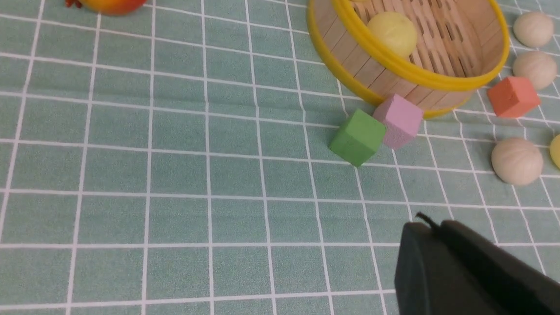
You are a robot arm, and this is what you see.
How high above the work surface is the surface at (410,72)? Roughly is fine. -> It's 62 mm up.
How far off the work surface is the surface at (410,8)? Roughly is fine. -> Its height is 31 mm.
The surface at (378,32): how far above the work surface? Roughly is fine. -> Its height is 62 mm.
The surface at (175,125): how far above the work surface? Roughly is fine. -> Its height is 0 mm.
